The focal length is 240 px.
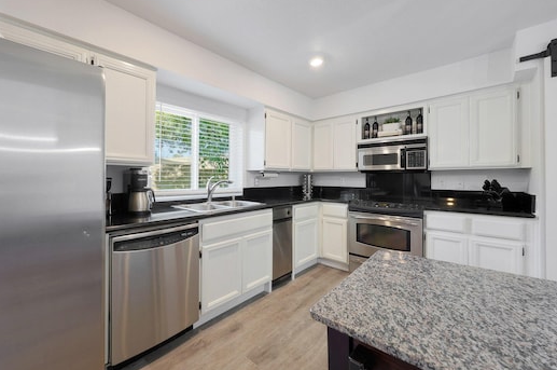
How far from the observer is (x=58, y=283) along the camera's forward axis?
3.40 feet

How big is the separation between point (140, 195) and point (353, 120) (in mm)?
2950

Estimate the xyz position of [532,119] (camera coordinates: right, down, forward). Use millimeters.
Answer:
(2323, -615, 2476)

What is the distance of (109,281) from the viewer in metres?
1.41

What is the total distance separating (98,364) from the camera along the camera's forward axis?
1.19 meters

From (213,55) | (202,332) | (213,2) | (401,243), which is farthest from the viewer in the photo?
(401,243)

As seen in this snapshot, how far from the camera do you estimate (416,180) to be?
11.1 ft

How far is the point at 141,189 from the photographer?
1945mm

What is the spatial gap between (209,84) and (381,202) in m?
2.58

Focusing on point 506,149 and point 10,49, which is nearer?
point 10,49

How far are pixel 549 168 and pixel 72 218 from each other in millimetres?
3355

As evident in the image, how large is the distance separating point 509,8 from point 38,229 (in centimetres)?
335

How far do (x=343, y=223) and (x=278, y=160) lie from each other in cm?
122

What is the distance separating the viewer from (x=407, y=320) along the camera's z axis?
2.26 ft

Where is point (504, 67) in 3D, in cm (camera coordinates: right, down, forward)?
(221, -117, 260)

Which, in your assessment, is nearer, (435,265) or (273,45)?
(435,265)

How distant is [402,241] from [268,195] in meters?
1.76

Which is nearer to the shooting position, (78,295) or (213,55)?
(78,295)

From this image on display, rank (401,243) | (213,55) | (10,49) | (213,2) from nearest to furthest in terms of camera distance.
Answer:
1. (10,49)
2. (213,2)
3. (213,55)
4. (401,243)

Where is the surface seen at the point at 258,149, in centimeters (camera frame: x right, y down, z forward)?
(-30, -47, 315)

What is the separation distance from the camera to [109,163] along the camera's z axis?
1.64 metres

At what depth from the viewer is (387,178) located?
11.7 ft

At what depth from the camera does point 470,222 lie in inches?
102
